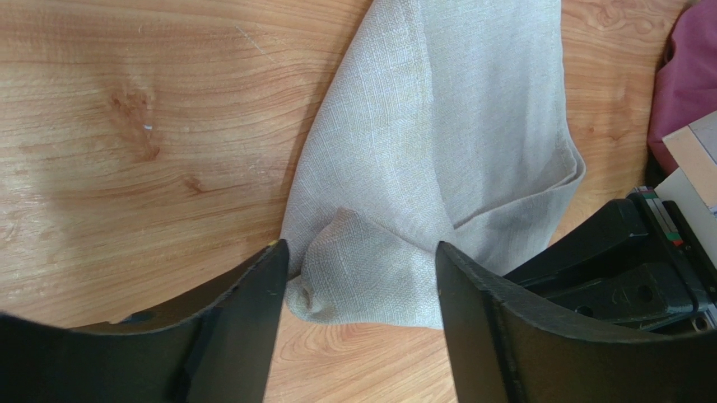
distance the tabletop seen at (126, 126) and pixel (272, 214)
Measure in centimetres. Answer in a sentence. Measured in 3D, the distance from the tabletop seen at (126, 126) to pixel (272, 214) is 6.6 cm.
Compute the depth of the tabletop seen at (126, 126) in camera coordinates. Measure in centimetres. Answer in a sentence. Measured from the camera, the tabletop seen at (126, 126) is 12.9 cm away.
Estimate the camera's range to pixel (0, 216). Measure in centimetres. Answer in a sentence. The distance between the lens and pixel (0, 216) is 11.3 cm.
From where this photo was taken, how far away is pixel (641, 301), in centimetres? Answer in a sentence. Seen from the camera, pixel (641, 301) lies at a depth of 16.3 cm.
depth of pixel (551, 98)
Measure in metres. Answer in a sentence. In this image, the depth of pixel (551, 98) is roughly 0.274 m.
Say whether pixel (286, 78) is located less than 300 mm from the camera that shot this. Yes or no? Yes
